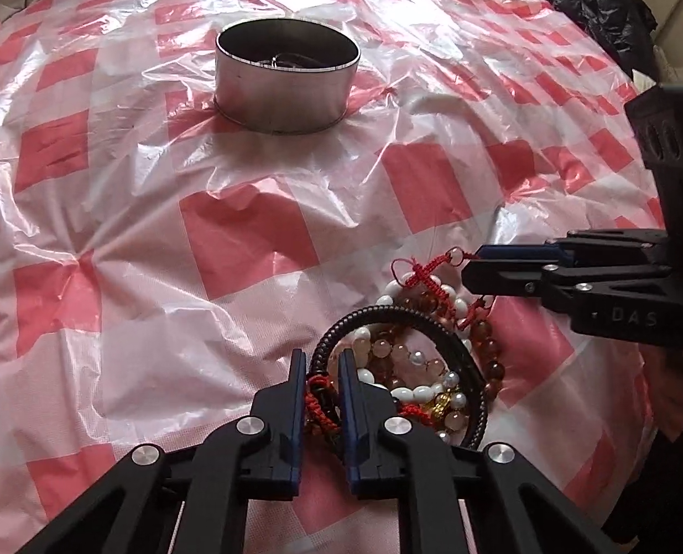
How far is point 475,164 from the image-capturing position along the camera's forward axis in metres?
0.218

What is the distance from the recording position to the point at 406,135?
0.201 meters

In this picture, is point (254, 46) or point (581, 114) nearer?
point (254, 46)

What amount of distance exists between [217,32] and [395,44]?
0.593 ft

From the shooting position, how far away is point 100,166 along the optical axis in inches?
6.16

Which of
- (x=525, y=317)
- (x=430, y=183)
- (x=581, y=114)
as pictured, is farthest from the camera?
(x=581, y=114)

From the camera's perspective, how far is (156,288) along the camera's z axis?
14.0 centimetres

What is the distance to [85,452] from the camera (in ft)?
0.293

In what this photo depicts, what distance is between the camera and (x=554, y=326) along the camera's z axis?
164mm

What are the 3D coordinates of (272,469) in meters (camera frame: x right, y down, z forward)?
(-0.014, 0.043, 0.066)

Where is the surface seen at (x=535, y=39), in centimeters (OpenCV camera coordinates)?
(41.4, -48.6, 49.2)

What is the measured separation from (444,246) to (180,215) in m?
0.140

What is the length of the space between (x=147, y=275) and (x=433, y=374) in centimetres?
14.0

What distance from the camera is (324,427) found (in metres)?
0.108

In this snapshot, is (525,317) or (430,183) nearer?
(525,317)

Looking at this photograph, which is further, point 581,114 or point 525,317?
point 581,114

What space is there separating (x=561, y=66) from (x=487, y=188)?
1.623ft

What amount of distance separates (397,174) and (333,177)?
37 millimetres

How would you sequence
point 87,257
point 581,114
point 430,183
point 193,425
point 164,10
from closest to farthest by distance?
point 193,425 → point 87,257 → point 430,183 → point 164,10 → point 581,114

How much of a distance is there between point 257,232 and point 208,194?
0.032 meters

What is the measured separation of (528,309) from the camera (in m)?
0.171

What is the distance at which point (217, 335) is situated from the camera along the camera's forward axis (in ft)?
0.437

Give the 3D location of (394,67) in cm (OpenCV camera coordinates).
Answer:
(4.8, -18.0, 25.3)
